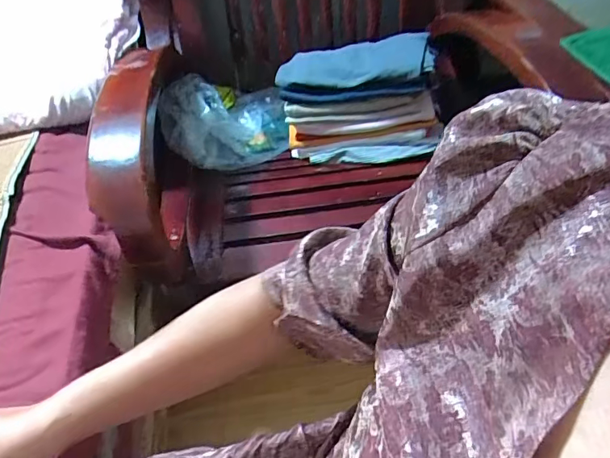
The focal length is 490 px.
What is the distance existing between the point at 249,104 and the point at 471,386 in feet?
2.861

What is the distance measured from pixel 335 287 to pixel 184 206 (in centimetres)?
50.4

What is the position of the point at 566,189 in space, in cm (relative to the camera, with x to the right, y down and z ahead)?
(12.5, -1.9, 23.1)

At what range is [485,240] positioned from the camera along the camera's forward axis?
253mm

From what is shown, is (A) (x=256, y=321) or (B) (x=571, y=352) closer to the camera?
(B) (x=571, y=352)

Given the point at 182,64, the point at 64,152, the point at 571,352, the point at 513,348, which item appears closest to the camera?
the point at 571,352

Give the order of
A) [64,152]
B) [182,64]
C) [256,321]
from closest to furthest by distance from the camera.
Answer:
[256,321], [64,152], [182,64]

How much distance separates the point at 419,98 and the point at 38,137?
0.642 meters

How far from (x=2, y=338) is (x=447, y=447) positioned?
1.670 feet

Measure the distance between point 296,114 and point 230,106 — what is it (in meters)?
0.187

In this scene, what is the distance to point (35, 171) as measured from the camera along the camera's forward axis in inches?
28.75

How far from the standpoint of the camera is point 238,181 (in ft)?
2.985

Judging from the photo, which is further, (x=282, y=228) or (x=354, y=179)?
(x=354, y=179)

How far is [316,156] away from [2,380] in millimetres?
616

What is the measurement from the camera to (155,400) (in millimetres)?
425

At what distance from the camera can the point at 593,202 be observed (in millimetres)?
224

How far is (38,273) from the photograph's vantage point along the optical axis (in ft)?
1.999

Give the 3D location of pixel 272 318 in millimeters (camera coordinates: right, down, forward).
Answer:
(-29, 80, 431)

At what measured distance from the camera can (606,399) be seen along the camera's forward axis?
0.646 ft

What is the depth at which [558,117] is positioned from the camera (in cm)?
25.0

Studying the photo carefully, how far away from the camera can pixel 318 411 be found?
3.062 ft

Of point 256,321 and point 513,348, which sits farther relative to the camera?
point 256,321

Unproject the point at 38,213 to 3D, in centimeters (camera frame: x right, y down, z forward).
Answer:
(-36.7, -2.2, 66.8)
